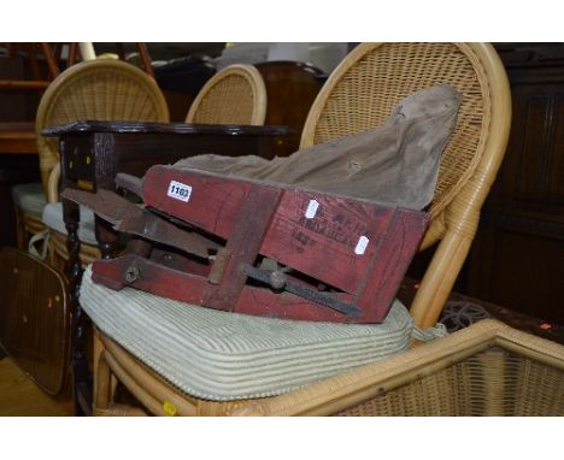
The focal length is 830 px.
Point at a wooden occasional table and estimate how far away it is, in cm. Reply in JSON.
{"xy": [131, 157], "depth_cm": 150.5}
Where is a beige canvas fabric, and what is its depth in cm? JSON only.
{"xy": [364, 157], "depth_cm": 126.1}
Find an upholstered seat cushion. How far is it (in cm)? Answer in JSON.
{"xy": [236, 342], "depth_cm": 103.5}
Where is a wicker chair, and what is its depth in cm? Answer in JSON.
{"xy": [448, 213], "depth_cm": 127.9}
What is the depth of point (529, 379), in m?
1.188
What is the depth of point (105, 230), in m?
1.434
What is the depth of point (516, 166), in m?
2.030
